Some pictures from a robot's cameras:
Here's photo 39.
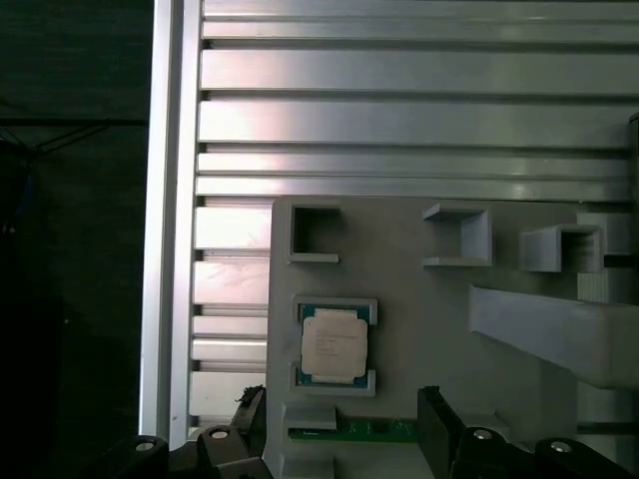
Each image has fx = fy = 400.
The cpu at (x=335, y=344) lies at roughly twenty-six centimetres from the camera.
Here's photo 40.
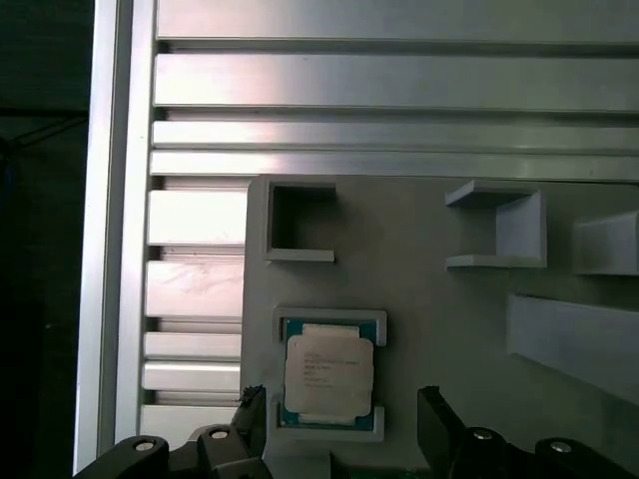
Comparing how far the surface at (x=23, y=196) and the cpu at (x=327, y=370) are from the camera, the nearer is the cpu at (x=327, y=370).
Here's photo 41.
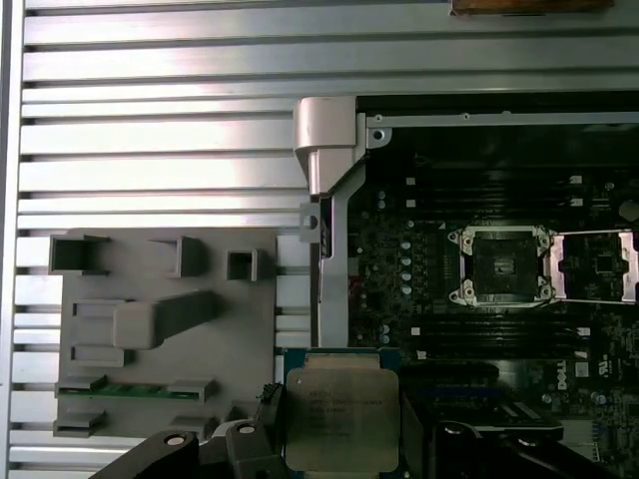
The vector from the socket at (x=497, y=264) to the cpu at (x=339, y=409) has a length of twenty-seven centimetres.
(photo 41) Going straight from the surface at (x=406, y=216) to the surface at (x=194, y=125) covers twenty-four centimetres.
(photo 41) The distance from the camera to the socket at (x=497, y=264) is thirty-six centimetres.
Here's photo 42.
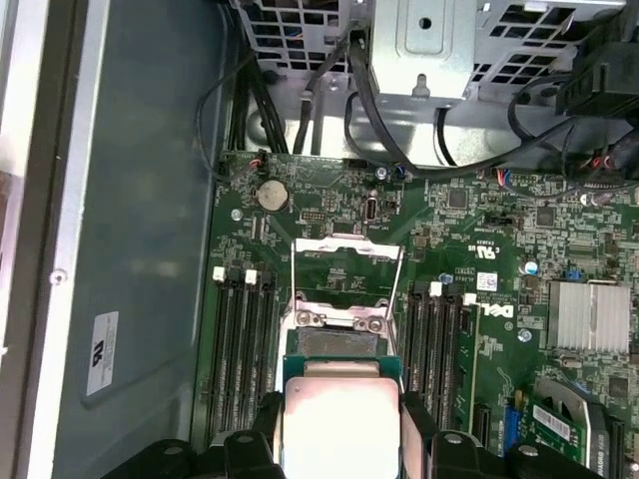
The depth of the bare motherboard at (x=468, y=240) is twenty-six centimetres.
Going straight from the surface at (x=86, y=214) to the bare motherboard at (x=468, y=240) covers twenty-two centimetres.
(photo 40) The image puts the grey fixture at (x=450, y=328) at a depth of twenty-one centimetres.
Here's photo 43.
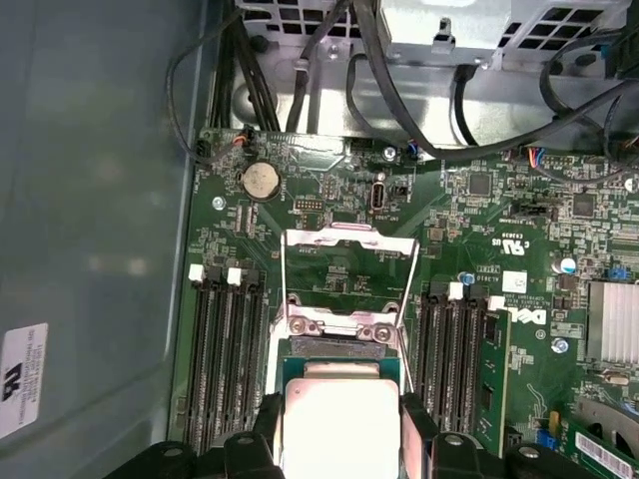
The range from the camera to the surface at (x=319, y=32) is twenty-three centimetres.
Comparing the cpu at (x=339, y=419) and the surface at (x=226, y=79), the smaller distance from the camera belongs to the cpu at (x=339, y=419).
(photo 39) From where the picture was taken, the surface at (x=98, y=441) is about one hundred ten centimetres away.
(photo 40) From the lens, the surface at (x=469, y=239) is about twenty-one centimetres away.
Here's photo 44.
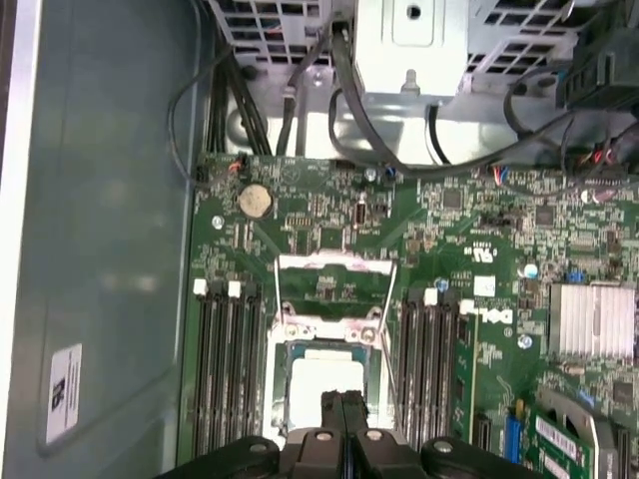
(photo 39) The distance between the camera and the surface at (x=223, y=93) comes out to thirty centimetres.
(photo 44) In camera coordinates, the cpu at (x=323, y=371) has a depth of twenty-four centimetres.
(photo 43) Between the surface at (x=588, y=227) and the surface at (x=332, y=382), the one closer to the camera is the surface at (x=332, y=382).
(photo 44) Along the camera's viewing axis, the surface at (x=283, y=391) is twenty-four centimetres out.
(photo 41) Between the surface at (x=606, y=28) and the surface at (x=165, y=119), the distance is forty-six centimetres.
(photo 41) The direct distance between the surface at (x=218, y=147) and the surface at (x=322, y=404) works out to thirty-two centimetres.
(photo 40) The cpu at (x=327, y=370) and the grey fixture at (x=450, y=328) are seven centimetres apart.
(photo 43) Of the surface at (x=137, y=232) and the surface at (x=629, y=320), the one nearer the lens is the surface at (x=137, y=232).
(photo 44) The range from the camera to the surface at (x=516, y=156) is twenty-six centimetres.
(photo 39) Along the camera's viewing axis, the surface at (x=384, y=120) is twenty-nine centimetres out.
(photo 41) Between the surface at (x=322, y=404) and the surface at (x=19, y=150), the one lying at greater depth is the surface at (x=19, y=150).
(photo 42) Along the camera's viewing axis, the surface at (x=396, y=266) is twenty-five centimetres out.
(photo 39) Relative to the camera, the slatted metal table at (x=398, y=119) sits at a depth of twenty-nine centimetres.
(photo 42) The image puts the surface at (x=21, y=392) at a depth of eleven centimetres.
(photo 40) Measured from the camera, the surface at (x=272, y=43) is twenty-three centimetres away.
